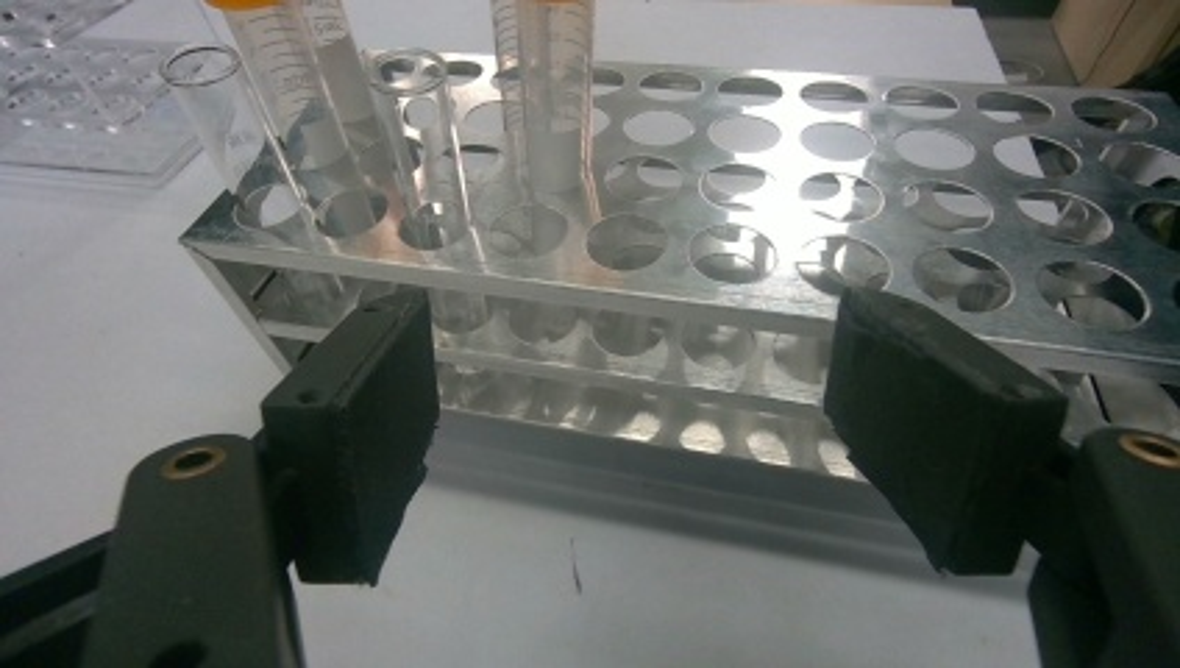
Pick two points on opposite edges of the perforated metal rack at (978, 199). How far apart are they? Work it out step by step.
Real size ≈ 11.3 cm
Edge pixels: (672, 444), (694, 67)
Apparent size = √((694 − 672)² + (444 − 67)²) = 378 px
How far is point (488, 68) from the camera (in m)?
0.19
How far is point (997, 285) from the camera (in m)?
0.13
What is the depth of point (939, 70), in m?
0.32
